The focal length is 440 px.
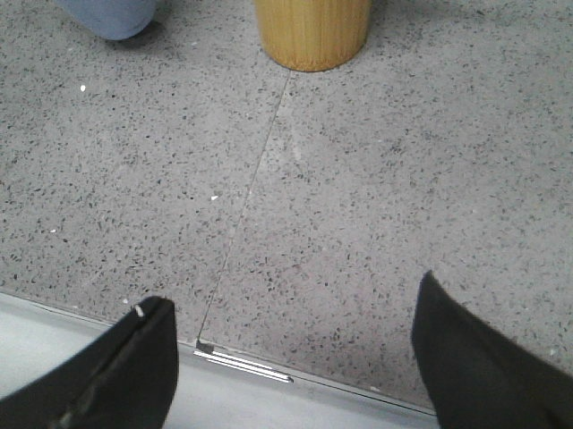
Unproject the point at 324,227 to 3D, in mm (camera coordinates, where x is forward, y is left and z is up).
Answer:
(264, -25, -14)

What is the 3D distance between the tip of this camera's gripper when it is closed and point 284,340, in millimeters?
129

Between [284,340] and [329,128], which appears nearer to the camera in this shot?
[284,340]

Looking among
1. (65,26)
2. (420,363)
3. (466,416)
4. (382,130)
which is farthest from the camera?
(65,26)

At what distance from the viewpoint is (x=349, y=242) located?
0.259 metres

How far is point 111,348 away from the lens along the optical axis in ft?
0.284

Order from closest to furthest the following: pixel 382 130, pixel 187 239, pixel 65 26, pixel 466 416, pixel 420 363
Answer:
pixel 466 416, pixel 420 363, pixel 187 239, pixel 382 130, pixel 65 26

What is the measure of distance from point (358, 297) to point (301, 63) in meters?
0.166

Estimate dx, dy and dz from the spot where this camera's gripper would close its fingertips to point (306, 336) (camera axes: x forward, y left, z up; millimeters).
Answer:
(122, -9, -40)

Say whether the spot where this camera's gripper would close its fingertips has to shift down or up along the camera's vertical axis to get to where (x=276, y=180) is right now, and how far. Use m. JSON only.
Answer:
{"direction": "up", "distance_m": 0.047}

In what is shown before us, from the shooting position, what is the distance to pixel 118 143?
0.999 ft

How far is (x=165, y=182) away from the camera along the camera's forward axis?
28.7 centimetres

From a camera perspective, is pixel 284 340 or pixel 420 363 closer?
pixel 420 363

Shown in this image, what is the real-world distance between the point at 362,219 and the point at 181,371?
13.3 centimetres

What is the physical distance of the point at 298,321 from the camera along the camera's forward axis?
9.53 inches

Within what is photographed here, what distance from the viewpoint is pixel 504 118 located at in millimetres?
286

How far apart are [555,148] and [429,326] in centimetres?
22.5

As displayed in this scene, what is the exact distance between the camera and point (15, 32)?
361mm

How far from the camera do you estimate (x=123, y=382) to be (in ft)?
0.277

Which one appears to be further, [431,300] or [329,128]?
[329,128]

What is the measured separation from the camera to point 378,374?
22.7 centimetres

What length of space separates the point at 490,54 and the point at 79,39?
309mm

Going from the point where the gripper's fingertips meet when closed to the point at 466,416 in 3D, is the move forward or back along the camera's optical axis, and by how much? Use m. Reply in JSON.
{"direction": "back", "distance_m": 0.031}

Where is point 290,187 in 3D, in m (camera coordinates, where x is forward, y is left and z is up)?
(0.278, -0.004, 0.011)

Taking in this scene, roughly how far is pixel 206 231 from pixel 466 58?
8.47 inches

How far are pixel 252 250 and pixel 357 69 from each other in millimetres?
152

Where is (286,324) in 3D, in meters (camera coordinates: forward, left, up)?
(0.242, -0.001, -0.066)
